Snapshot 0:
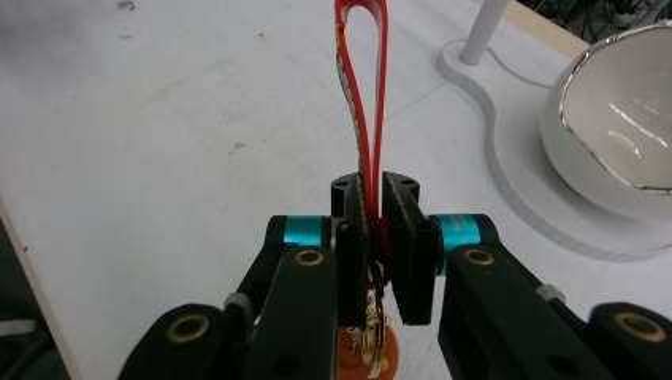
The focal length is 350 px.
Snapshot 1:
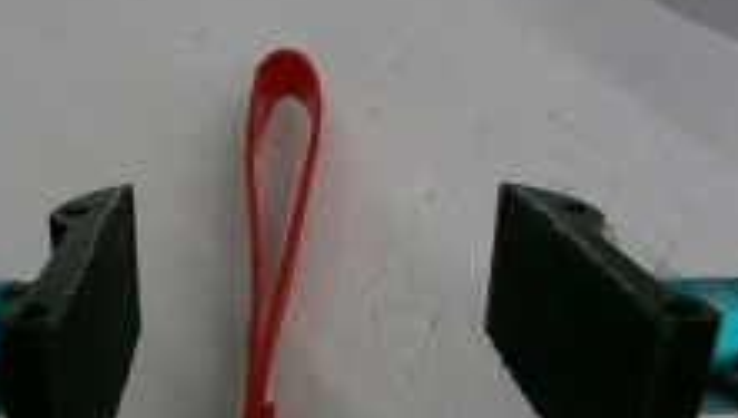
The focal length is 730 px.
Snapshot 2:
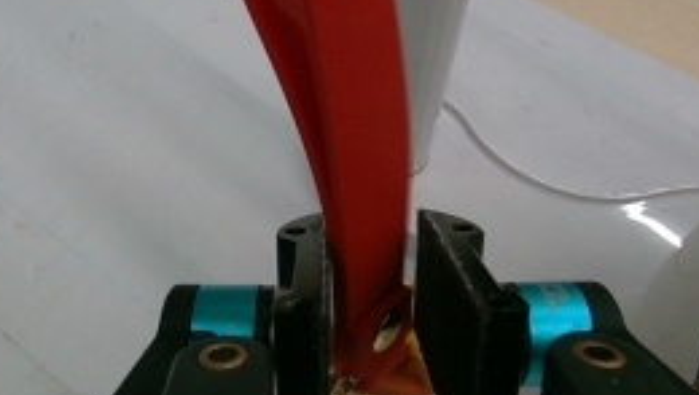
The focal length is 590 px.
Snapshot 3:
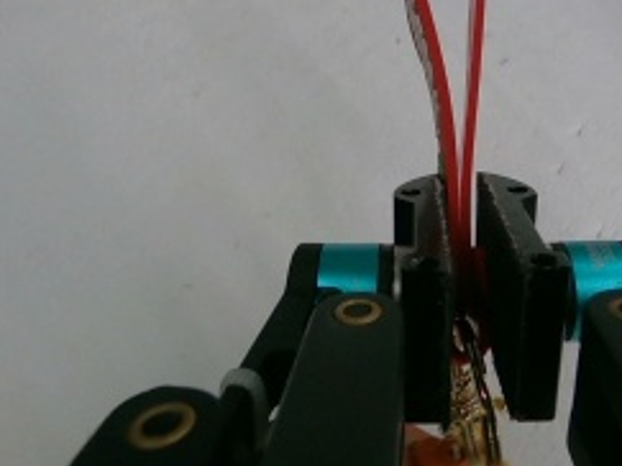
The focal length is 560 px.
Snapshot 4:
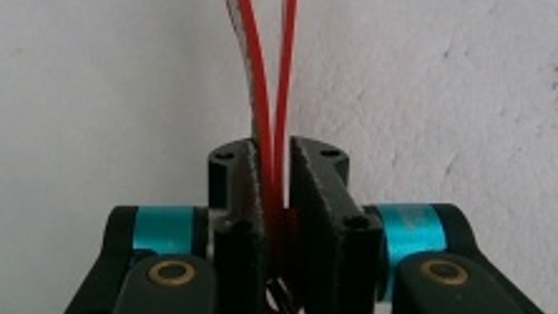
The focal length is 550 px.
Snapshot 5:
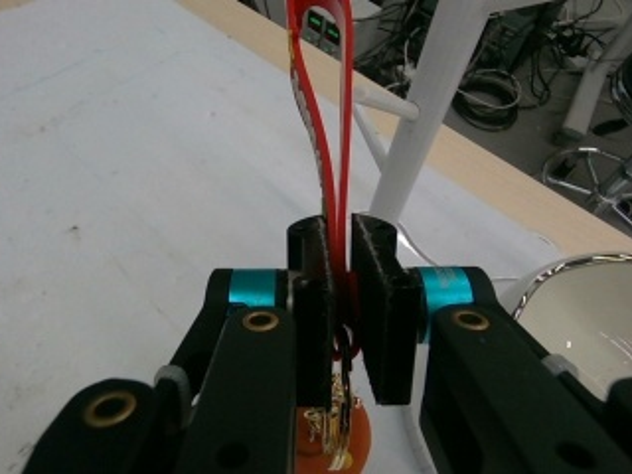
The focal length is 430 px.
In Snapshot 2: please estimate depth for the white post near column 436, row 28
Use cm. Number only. 15.0
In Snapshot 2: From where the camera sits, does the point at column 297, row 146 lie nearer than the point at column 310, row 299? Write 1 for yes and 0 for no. 0
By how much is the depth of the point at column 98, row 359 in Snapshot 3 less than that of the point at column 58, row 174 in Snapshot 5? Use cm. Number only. 13.7
